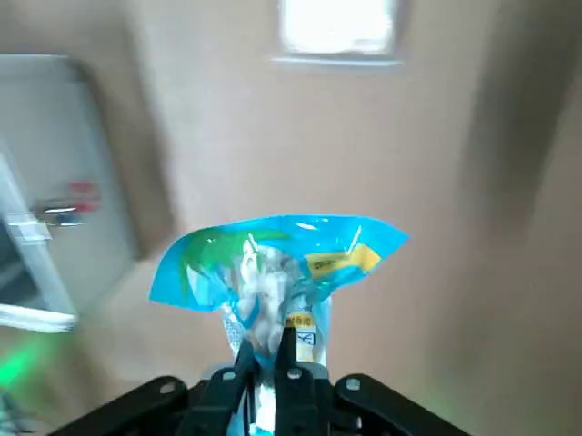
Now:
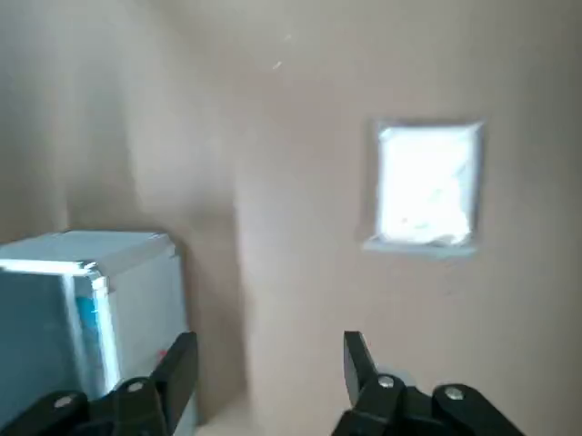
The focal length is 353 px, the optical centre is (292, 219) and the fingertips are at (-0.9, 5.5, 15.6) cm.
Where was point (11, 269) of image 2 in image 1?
out of view
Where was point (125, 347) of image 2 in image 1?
[25, 175]
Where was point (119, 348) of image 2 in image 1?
[17, 175]
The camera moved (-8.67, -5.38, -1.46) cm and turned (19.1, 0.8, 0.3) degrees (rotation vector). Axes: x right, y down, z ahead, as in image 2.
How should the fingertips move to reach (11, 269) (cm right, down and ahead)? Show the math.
Same point in image 1: out of view, so can't triangulate
Estimated depth ≈ 29.0 cm
Right of the camera ≈ -23.3 cm
Down from the camera ≈ 4.1 cm
From the fingertips = (right, down, depth) - fingertips = (-23.3, 4.1, 29.0) - (-0.9, 5.5, 15.6) = (-22.4, -1.4, 13.4) cm
Between the fingers? no
